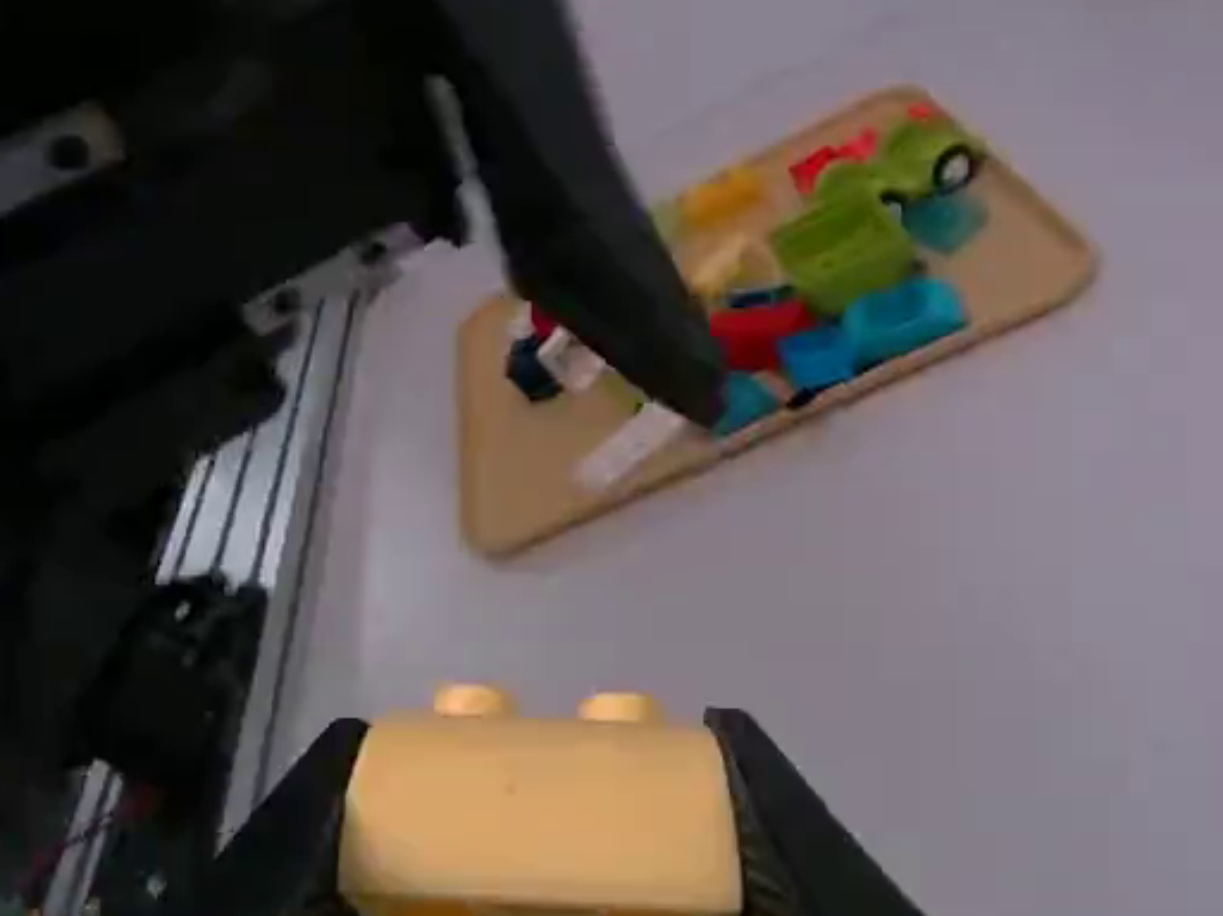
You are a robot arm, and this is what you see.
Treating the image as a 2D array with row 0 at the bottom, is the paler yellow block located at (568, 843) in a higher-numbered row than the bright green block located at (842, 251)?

no

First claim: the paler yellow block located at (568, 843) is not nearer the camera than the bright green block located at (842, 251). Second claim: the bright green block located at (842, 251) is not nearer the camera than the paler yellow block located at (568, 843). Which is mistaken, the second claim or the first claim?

the first claim

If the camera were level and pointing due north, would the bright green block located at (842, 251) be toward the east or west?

east

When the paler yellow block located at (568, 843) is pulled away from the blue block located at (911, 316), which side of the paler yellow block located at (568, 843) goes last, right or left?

right

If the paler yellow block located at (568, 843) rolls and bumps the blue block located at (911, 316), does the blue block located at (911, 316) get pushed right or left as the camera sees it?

right

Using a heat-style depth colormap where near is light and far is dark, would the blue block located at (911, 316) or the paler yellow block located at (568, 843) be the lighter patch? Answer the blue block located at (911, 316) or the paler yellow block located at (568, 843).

the paler yellow block

